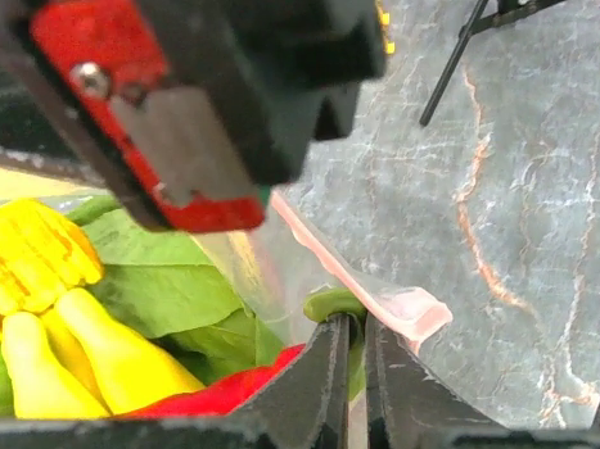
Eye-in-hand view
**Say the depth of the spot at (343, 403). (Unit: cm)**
About 8.2 cm.

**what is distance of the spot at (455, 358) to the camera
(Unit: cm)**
About 30.2 cm.

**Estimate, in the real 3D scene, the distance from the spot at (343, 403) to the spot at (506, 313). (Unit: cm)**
About 25.1 cm.

